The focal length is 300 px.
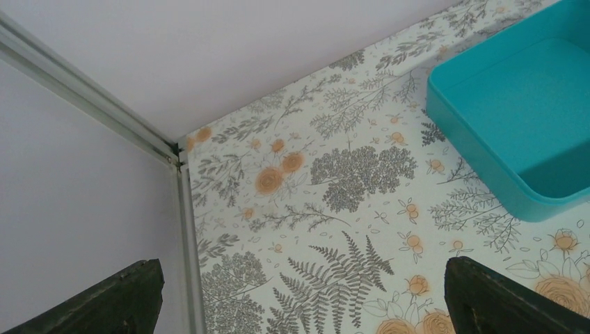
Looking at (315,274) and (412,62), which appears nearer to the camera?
(315,274)

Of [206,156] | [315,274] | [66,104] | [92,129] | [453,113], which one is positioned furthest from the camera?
[206,156]

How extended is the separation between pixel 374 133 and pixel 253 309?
26.1 centimetres

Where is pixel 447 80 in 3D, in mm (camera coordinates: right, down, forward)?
(184, -105, 366)

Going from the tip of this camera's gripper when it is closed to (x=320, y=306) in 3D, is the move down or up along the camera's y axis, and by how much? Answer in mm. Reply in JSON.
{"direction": "down", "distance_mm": 116}

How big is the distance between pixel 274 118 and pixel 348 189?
0.550 ft

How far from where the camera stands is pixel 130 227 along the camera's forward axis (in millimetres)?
399

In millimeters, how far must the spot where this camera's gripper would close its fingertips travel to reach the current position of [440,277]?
257

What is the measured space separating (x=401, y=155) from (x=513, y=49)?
0.616 ft

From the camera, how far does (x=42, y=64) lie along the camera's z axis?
1.115ft

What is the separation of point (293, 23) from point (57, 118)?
32.2 centimetres

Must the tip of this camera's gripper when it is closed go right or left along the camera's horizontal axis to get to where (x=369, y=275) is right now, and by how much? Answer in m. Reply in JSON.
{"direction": "right", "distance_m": 0.076}

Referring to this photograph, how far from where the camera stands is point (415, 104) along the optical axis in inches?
15.40

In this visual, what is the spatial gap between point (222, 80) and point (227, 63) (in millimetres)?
31

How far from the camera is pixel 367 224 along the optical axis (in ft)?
1.128

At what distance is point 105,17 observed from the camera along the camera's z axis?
347 millimetres

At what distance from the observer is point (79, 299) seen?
0.065 meters

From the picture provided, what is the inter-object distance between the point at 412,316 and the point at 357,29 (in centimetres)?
39.0

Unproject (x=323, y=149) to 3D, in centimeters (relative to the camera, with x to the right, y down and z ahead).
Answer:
(3.7, -2.3, 40.8)

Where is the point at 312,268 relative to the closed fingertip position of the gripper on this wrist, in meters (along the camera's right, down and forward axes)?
(0.017, 0.082, 0.247)

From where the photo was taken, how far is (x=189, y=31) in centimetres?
38.8

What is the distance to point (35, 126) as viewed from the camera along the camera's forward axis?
1.062 ft

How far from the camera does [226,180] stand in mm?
439

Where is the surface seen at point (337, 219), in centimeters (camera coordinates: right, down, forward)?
(4.9, 6.3, 35.8)

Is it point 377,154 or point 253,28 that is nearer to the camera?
point 377,154

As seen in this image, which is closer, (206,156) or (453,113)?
(453,113)

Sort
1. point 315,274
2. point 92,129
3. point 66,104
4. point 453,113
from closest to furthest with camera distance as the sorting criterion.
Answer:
point 453,113
point 315,274
point 66,104
point 92,129
